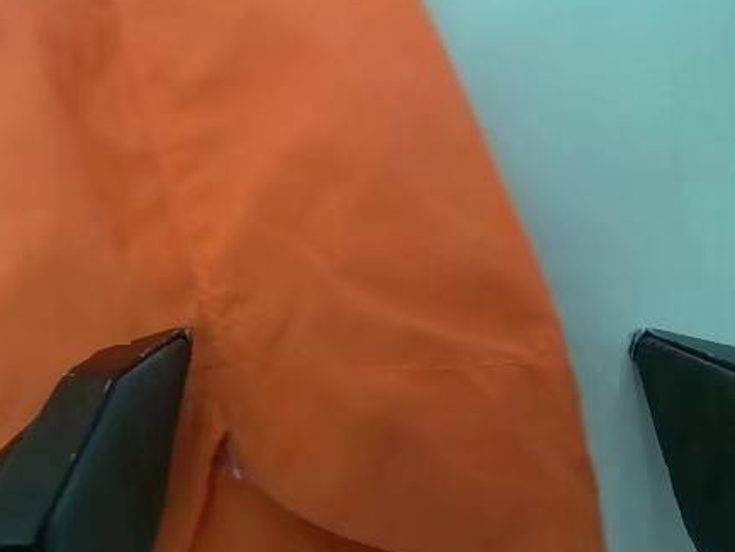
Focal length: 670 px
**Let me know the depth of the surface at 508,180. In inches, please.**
4.2 in.

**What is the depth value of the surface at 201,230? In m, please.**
0.101 m.

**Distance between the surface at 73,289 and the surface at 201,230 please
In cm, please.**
2.1 cm.

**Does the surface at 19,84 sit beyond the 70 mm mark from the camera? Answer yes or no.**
Yes.

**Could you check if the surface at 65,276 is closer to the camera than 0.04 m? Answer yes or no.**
No.

